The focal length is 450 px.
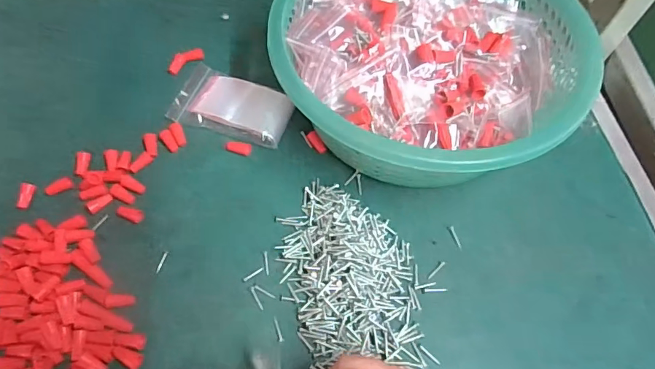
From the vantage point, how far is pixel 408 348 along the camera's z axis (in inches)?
14.00

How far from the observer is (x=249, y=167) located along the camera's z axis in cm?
42.9

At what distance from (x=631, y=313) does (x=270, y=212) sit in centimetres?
31.3

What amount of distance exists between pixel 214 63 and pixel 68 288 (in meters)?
0.269

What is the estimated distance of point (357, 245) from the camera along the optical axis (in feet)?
1.223

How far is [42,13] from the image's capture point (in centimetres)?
51.0

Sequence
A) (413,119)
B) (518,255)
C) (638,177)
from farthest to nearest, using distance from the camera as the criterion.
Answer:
(638,177)
(518,255)
(413,119)

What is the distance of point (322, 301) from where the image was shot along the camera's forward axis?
0.361 m

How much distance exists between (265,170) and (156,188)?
102 mm

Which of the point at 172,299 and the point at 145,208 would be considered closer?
the point at 172,299

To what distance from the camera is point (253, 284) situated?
1.234 ft

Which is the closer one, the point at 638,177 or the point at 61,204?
the point at 61,204

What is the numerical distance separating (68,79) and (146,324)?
0.276 m

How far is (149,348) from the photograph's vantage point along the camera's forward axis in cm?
34.7

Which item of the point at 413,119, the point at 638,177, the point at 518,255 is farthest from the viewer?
the point at 638,177

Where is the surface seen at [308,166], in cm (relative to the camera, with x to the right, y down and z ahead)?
(-1.9, -1.7, 43.2)

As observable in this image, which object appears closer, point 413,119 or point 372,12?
point 413,119

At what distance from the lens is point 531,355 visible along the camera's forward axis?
36.3 centimetres

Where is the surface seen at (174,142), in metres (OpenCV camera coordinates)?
(-0.149, -0.041, 0.434)

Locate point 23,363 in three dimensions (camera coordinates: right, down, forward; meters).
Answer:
(-0.230, 0.135, 0.335)

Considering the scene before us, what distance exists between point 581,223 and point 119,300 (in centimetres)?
40.3

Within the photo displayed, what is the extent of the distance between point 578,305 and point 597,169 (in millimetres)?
142

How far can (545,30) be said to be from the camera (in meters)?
0.430
